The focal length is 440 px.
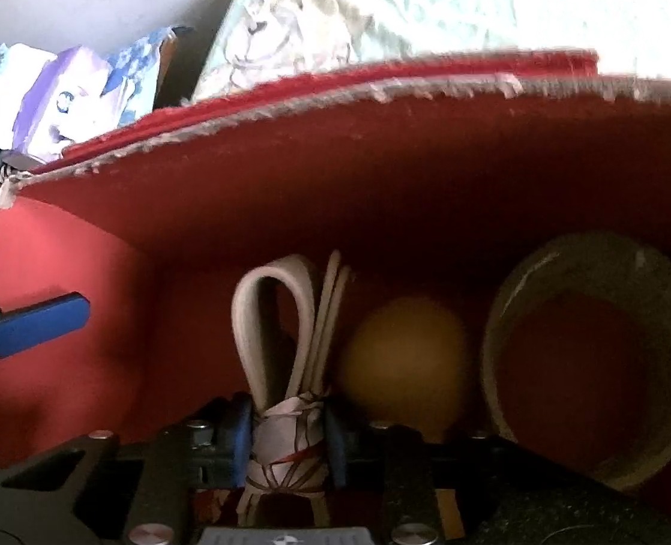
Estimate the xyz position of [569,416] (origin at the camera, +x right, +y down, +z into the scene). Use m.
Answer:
(0.090, 0.053, 0.148)

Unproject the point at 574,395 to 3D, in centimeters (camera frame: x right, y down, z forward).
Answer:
(9.3, 4.5, 15.0)

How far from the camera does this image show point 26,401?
17.0cm

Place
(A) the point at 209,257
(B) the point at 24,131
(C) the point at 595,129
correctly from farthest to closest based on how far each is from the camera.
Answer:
1. (B) the point at 24,131
2. (A) the point at 209,257
3. (C) the point at 595,129

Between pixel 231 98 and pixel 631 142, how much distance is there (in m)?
0.099

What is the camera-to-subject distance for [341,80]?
9.5cm

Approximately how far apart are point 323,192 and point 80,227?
139 mm

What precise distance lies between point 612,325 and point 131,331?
240mm

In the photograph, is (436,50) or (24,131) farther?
(24,131)

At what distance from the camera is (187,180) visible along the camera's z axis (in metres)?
0.142

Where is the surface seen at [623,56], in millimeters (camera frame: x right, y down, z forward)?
(168, -124, 195)

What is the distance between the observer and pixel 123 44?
0.500 meters

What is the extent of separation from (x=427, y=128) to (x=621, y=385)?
0.404 ft

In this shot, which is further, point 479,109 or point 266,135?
point 266,135

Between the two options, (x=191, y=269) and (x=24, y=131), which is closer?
(x=191, y=269)

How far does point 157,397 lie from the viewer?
235 mm

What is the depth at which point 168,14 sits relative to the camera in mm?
460

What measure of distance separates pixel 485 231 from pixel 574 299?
5.3 cm

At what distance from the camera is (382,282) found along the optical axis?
196 millimetres

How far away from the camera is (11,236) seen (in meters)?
0.164

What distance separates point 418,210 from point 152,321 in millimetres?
180

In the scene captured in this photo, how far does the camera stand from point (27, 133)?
0.364m

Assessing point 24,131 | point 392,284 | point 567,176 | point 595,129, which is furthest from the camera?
point 24,131
